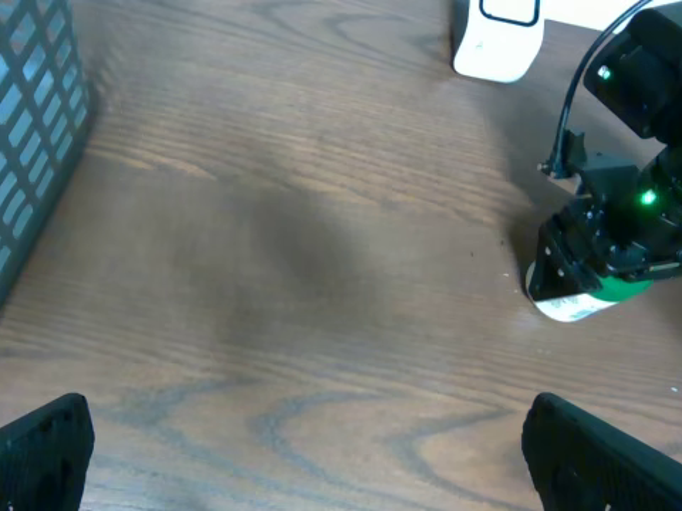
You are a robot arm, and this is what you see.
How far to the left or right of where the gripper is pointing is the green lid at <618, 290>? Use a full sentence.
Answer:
To line the gripper up with the green lid at <618, 290>, it needs to move 24.6 cm to the right.
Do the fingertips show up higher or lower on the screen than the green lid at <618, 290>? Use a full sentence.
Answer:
In the shot, the fingertips appear lower than the green lid at <618, 290>.
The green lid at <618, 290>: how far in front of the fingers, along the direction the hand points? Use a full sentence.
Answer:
Depth-wise, along the approach, the green lid at <618, 290> lies in front of the fingers by 24.0 cm.
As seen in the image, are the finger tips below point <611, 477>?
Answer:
No.
